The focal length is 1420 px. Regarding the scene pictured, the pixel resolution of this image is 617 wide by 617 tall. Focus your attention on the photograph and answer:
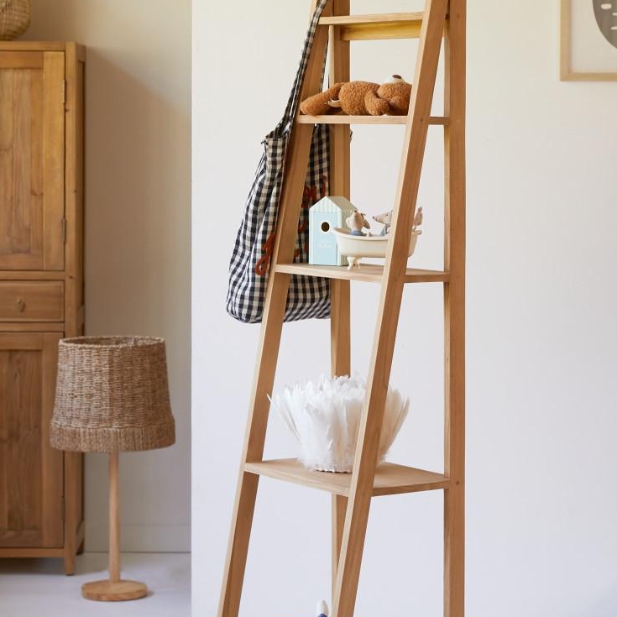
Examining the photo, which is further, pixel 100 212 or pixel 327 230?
pixel 100 212

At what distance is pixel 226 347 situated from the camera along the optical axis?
4186 millimetres

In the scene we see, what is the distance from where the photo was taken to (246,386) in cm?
418

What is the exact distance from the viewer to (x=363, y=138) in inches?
163

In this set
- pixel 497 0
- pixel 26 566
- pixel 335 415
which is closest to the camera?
pixel 335 415

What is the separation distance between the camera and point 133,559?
526cm

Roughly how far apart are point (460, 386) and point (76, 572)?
2.47 m

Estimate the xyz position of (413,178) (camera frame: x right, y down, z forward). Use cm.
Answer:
(21, -26, 282)

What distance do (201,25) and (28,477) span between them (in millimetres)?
1744

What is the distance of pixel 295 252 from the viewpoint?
3135mm

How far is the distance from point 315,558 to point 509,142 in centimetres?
135

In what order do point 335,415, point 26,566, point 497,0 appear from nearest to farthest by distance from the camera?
point 335,415 → point 497,0 → point 26,566

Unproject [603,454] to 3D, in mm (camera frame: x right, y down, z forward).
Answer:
(870, 430, 4161)

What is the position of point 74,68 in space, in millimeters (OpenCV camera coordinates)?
(-792, -811, 4868)

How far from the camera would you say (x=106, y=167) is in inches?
209

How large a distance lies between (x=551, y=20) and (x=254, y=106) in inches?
34.7

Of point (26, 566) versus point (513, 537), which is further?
point (26, 566)

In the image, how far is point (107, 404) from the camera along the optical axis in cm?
458

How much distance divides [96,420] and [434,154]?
4.59ft

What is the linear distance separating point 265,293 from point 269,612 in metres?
1.43

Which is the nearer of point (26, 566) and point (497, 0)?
point (497, 0)

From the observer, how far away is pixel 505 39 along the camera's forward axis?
4097 mm

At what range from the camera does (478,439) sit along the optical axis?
4148 mm
